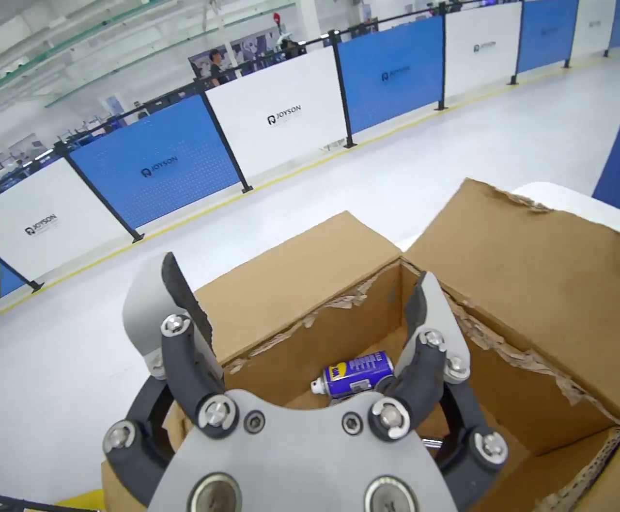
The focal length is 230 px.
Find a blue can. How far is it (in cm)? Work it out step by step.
Pixel: (357, 369)
Opposite edges: (311, 391), (392, 364)
Size in pixels = √((392 - 311)² + (391 - 364)²) = 85 px
Actual size ≈ 11.8 cm
Depth = focal length × actual size / size in pixels = 230 × 11.8 / 85 = 31.9 cm
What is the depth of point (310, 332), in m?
0.283
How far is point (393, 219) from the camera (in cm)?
169.3
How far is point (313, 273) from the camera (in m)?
0.300
